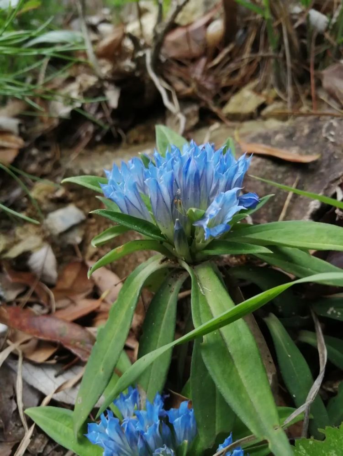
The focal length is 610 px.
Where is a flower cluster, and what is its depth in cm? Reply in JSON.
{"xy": [183, 191], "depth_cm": 24.0}
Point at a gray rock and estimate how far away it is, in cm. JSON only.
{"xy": [64, 219], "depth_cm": 35.1}
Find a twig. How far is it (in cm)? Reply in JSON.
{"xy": [321, 371], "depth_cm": 23.0}
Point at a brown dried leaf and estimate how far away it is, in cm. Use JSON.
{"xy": [277, 152], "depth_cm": 32.3}
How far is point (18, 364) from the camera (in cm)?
27.8
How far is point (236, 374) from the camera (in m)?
0.214
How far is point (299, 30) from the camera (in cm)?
38.4
